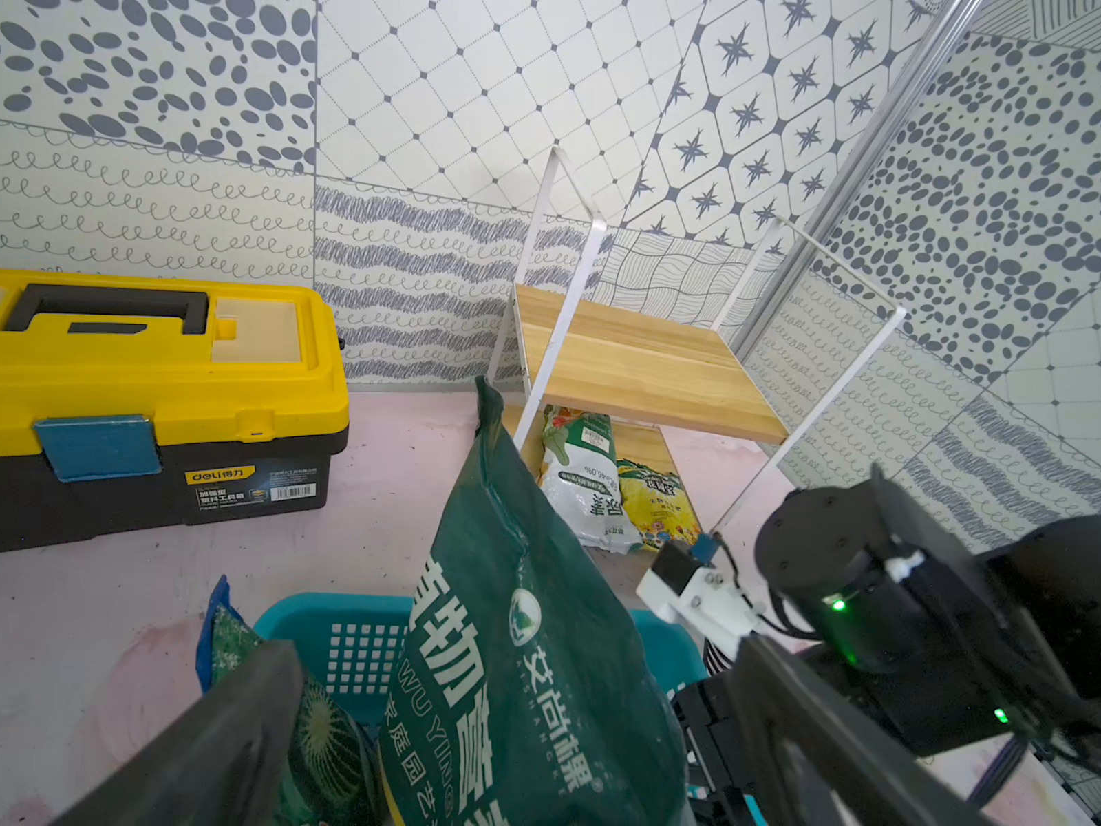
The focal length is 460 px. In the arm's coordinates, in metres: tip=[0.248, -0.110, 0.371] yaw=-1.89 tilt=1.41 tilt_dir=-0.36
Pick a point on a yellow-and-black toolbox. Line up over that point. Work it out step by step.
Yellow-and-black toolbox: pixel (78, 405)
Spot straight below the gripper: below the image
Error right in the image ~ -0.282 m
Error up in the image ~ 0.223 m
Image right, in the arm's axes = (cos(yaw), sin(yaw)) = (cos(-1.89), sin(-1.89)) = (-0.314, -0.949)
Image up, in the arm's axes = (-sin(yaw), cos(yaw)) = (0.949, -0.314)
Move = error right * image right + error up * image up = -0.282 * (-0.314, -0.949) + 0.223 * (0.949, -0.314) = (0.300, 0.198) m
Target = tip + move = (0.248, -0.110) + (0.300, 0.198) = (0.548, 0.088) m
Length of the move = sqrt(0.300**2 + 0.198**2) = 0.359 m
Already lined up (within 0.02 m)? 0.359 >= 0.02, so no
